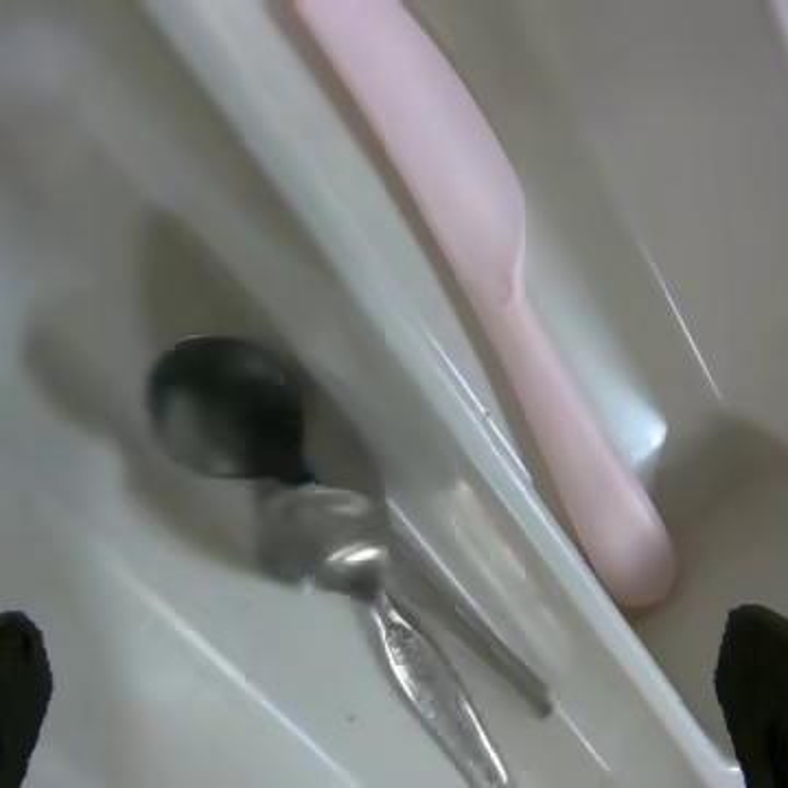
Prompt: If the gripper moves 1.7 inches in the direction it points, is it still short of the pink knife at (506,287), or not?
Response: yes

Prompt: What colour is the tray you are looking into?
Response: Off-white or light grey

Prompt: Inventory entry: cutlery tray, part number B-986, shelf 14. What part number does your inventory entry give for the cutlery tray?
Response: B-986

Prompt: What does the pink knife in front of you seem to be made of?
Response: It seems to be made of plastic.

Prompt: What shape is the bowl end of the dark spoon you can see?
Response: Rounded oval

